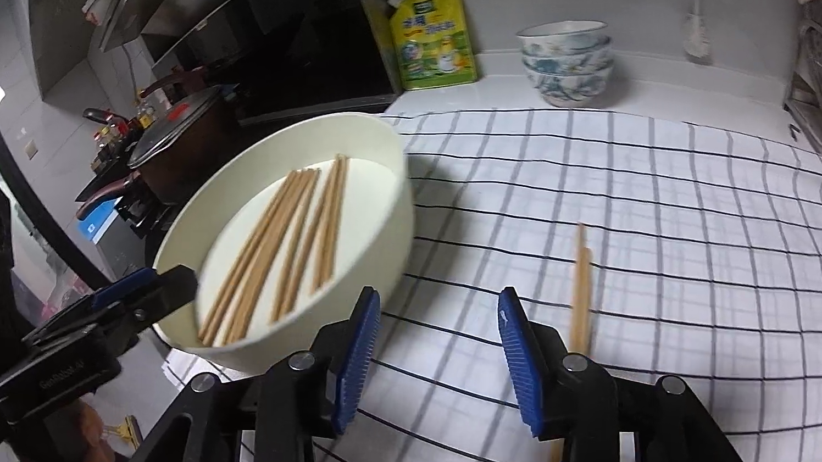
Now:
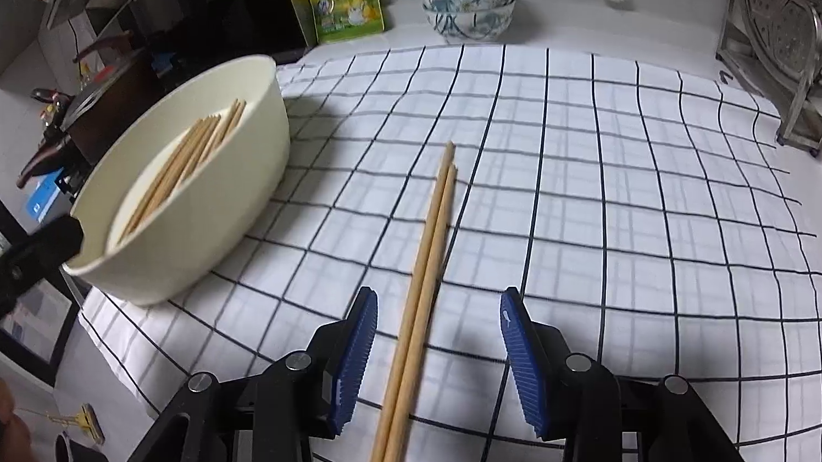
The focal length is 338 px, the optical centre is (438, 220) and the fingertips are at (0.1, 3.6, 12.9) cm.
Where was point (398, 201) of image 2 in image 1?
[540, 284]
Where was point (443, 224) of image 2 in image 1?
[585, 310]
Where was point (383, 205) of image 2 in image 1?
[525, 288]
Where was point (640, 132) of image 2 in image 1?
[731, 205]
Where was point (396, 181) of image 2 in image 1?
[534, 262]
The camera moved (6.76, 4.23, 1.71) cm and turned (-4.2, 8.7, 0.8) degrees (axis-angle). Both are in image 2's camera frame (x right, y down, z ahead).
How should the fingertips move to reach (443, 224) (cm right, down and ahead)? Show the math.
Match in image 1: (585, 310)
Lens distortion: too large to triangulate
Estimated depth ≈ 21.7 cm
Right of the camera = (x − centre x) × depth / focal length = (443 − 438) × 21.7 / 338 = 0.3 cm
Down from the camera = (y − centre y) × depth / focal length = (224 − 220) × 21.7 / 338 = 0.3 cm
Offset = (right, down, depth) − fingertips = (0.3, 0.3, 21.7) − (0.1, 3.6, 12.9) = (0.2, -3.3, 8.8) cm
Between the fingers? no
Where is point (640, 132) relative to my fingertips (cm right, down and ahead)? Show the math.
Match in image 1: (731, 205)
Lens distortion: too large to triangulate
Estimated depth ≈ 25.3 cm
Right of the camera ≈ 17.9 cm
Down from the camera ≈ -7.8 cm
Offset = (right, down, depth) − fingertips = (17.9, -7.8, 25.3) − (0.1, 3.6, 12.9) = (17.8, -11.4, 12.4) cm
Between the fingers? no
